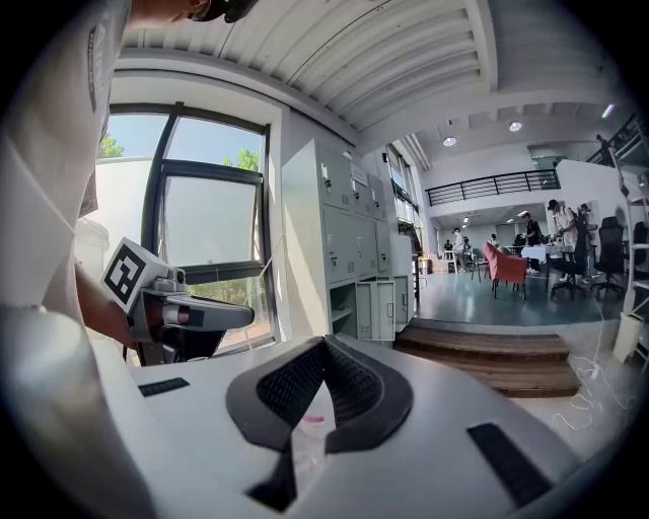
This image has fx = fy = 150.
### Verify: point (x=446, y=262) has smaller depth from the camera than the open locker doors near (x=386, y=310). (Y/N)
N

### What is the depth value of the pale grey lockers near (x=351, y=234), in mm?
967

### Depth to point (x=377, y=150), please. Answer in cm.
244.6

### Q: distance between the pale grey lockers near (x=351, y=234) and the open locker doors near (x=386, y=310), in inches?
21.5

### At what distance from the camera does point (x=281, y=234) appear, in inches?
43.5

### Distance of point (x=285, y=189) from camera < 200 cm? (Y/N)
Y

